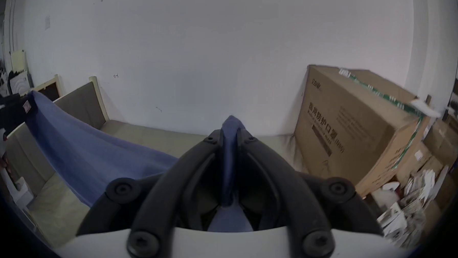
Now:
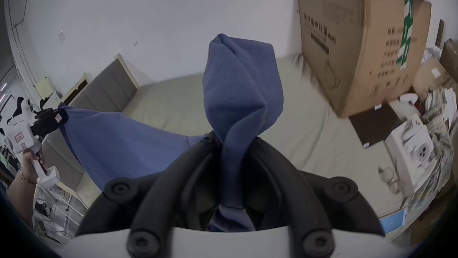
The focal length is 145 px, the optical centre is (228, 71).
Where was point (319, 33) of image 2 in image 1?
[324, 131]
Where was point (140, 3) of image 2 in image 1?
[132, 33]
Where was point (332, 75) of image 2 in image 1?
[326, 177]
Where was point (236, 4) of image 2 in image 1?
[242, 74]
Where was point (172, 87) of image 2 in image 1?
[145, 139]
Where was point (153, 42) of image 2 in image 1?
[135, 83]
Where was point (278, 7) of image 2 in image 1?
[285, 87]
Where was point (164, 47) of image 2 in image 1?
[146, 93]
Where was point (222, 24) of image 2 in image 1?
[219, 91]
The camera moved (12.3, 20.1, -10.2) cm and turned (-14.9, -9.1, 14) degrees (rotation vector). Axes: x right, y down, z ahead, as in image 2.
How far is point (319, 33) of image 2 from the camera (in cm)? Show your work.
In image 1: (324, 131)
Lens distortion: too large to triangulate
Depth ≈ 60.1 cm
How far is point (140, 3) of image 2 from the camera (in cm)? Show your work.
In image 1: (132, 33)
Lens distortion: too large to triangulate
Depth ≈ 84.6 cm
